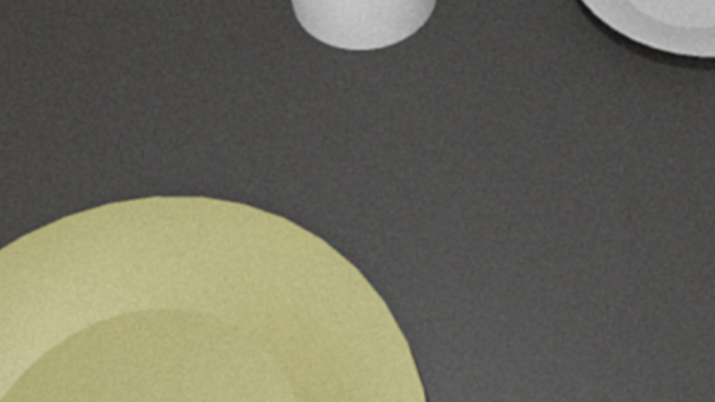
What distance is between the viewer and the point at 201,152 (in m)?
0.480

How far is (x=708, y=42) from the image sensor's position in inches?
18.41

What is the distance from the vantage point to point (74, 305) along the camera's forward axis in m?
0.433

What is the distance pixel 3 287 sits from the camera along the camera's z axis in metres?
0.434

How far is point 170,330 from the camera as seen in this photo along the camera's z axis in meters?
0.425

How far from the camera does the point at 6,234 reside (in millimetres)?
466

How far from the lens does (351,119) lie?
1.580ft

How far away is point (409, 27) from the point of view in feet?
1.648

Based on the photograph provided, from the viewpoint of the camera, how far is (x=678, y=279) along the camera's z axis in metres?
0.415

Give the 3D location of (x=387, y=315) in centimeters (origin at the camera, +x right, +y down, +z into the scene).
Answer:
(1.5, 5.4, 40.3)
